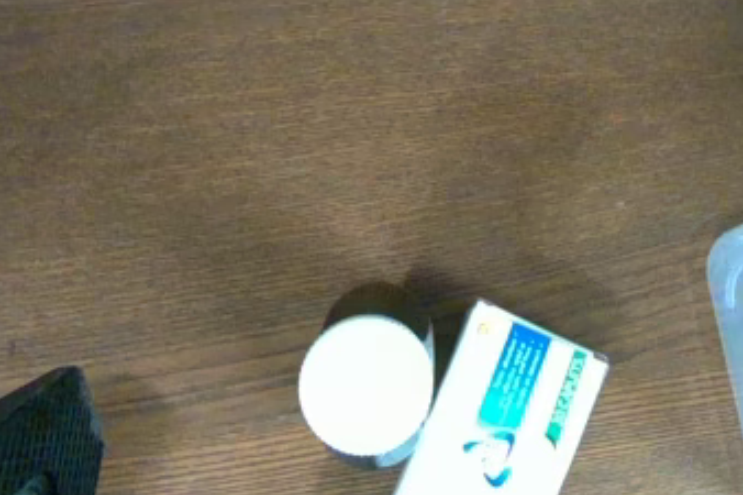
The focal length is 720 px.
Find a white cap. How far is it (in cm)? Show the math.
Location: (366, 370)
Endpoints: (366, 315), (366, 456)
Apparent span = 456 - 315 = 141 px
Real span: about 3.0 cm
Distance = focal length * real span / apparent span = 720 * 3.0 / 141 = 15.3 cm
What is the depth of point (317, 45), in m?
0.299
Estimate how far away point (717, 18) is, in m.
0.312
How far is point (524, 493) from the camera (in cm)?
22.8
